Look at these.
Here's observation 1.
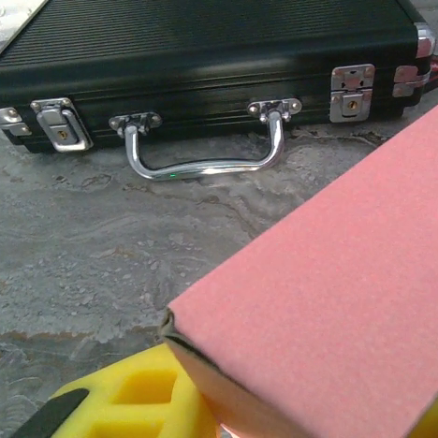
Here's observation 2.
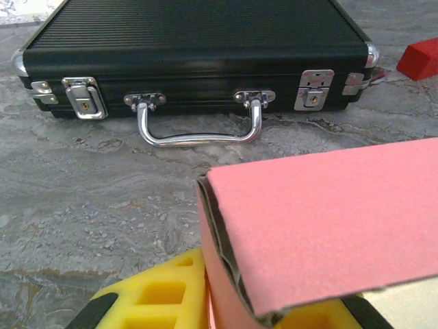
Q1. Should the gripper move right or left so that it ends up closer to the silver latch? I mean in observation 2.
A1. right

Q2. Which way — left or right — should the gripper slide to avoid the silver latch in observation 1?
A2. right

